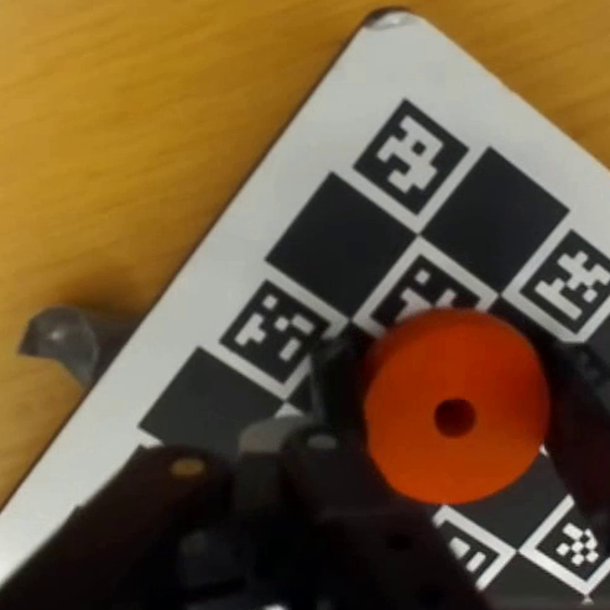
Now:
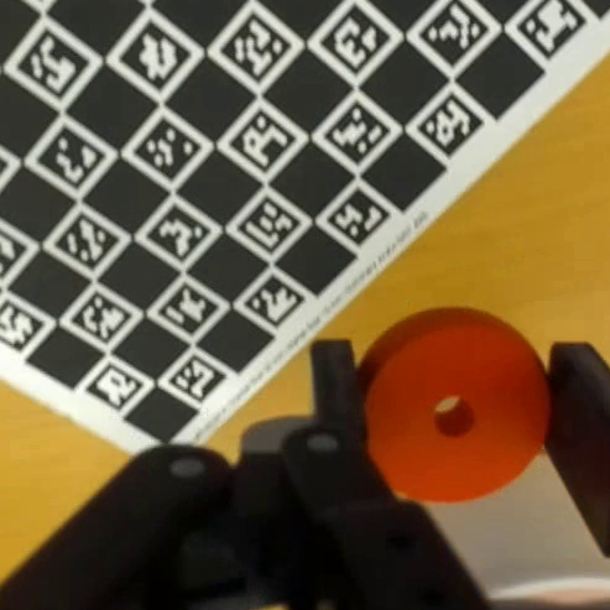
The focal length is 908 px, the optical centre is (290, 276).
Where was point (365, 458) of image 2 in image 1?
on the gripper
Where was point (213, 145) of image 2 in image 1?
out of view
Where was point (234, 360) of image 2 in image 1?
out of view
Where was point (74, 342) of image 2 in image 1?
out of view
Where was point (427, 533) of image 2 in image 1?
on the gripper
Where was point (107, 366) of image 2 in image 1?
out of view
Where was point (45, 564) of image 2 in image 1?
on the gripper
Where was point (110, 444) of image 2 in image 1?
out of view
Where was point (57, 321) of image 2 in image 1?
out of view
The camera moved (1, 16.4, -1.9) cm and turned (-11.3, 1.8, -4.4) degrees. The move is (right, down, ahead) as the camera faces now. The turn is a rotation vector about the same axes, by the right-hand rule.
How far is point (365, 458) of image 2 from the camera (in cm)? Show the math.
Same point in image 1: it moves with the camera, so can't triangulate
Estimated depth ≈ 12.3 cm
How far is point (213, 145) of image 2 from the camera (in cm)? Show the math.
Same point in image 1: out of view, so can't triangulate
Estimated depth ≈ 26.8 cm
